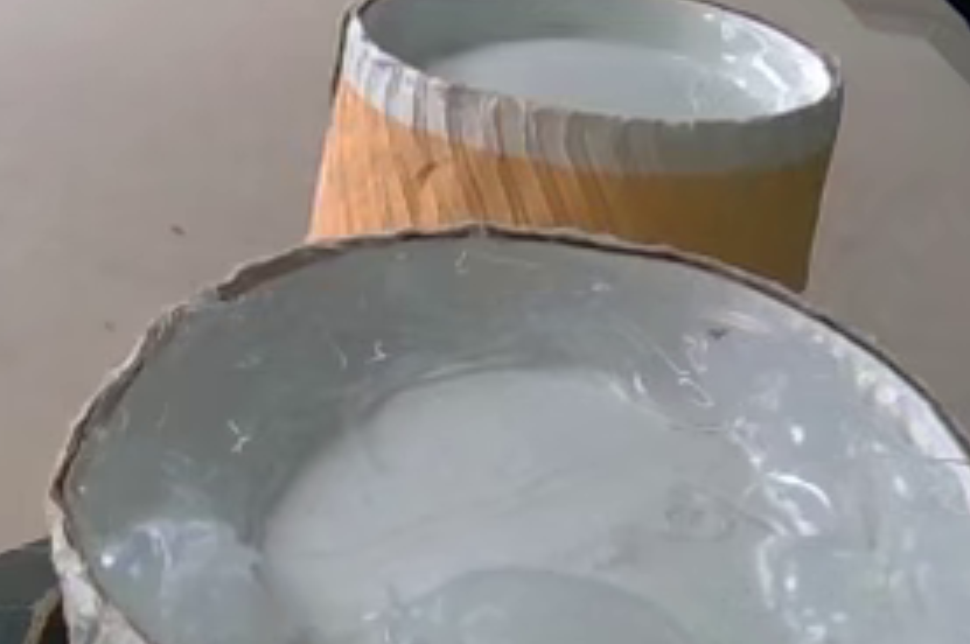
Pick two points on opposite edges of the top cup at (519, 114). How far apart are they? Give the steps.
Actual size ≈ 5.2 cm
Opposite edges: (339, 96), (830, 147)
Size in pixels = √((830 - 339)² + (147 - 96)²) = 494 px
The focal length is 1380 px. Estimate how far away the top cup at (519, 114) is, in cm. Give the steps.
Depth = focal length × actual size / size in pixels = 1380 × 5.2 / 494 = 14.5 cm
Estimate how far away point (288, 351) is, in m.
0.09
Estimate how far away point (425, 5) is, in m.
0.16
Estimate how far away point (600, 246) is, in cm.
9.9
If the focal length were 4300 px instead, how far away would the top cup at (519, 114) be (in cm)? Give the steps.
Depth = focal length × actual size / size in pixels = 4300 × 5.2 / 494 = 45.3 cm
